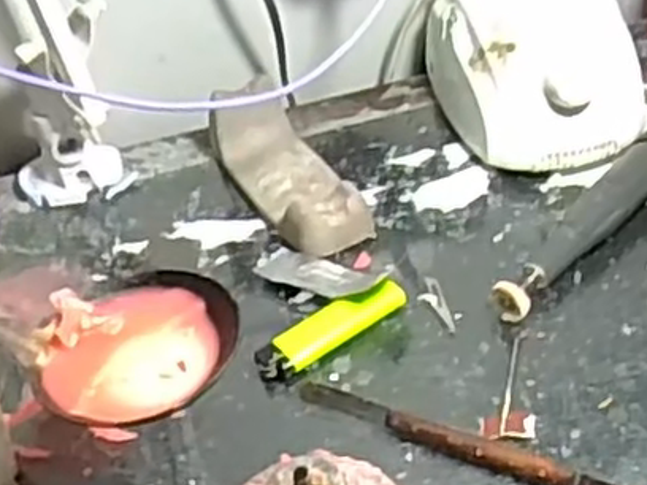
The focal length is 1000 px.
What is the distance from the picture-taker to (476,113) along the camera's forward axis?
1.879ft

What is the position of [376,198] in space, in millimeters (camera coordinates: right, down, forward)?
(31, -25, 571)

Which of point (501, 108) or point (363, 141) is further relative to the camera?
point (363, 141)

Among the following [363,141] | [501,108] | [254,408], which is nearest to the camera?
[254,408]

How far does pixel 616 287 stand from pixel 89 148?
1.015ft

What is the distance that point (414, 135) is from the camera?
61.4cm

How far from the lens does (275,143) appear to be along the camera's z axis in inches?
23.64

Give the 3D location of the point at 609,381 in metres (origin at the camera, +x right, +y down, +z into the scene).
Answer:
(0.134, 0.065, 0.452)

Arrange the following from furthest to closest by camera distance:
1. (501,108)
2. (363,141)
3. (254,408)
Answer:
(363,141)
(501,108)
(254,408)

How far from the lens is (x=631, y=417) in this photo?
0.433 m

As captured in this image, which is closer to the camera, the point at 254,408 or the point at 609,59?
the point at 254,408

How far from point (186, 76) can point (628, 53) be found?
0.268 meters

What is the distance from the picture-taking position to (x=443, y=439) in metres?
0.433

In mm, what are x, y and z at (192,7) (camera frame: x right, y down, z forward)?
(-75, -138, 614)

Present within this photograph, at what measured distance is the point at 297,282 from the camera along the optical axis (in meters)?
0.519

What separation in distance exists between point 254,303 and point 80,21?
0.167 meters

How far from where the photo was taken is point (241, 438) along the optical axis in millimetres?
457

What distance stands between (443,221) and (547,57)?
108 mm

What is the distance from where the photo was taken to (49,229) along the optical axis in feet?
1.901

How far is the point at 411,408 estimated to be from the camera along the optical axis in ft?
1.505

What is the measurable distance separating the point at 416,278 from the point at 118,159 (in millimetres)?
202

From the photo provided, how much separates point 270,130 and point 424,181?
9.7 centimetres
